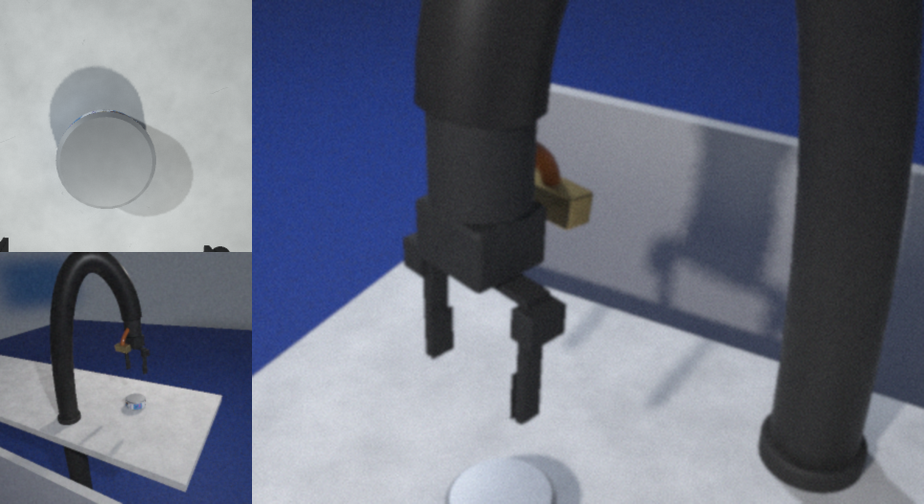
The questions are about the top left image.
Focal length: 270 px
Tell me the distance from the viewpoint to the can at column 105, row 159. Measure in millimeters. 221 mm
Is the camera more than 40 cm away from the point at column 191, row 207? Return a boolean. False
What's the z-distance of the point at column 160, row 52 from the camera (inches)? 9.8 in
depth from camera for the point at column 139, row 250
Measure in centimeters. 27.3 cm
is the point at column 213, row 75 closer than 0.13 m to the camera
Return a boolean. False
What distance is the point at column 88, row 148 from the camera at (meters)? 0.219 m
